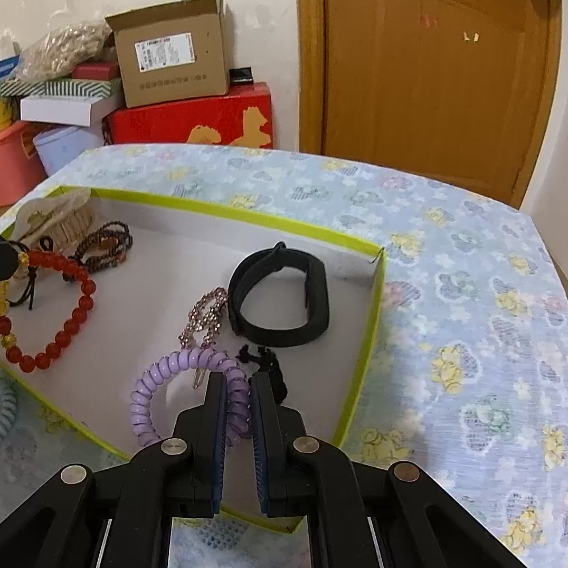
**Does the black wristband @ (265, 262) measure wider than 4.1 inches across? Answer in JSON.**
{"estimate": false}

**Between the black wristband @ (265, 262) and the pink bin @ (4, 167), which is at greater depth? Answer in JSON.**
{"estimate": "pink bin"}

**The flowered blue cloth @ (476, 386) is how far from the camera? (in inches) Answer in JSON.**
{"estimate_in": 5}

